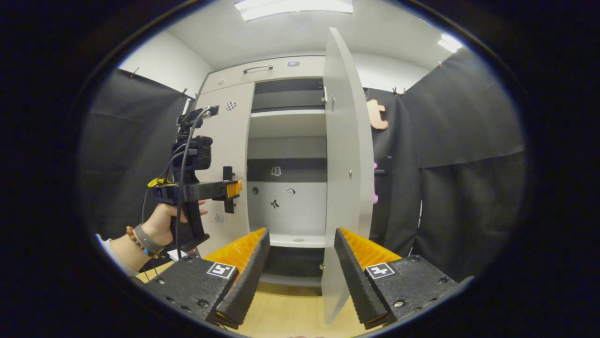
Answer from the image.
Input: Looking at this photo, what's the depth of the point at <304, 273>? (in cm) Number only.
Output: 37.1
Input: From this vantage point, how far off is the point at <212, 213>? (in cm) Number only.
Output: 29.5
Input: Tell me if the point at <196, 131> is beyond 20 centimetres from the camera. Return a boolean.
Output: True
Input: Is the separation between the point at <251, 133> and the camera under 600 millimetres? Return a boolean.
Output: True
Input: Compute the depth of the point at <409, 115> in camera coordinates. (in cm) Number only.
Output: 56.1
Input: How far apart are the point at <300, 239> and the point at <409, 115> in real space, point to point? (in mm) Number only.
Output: 789
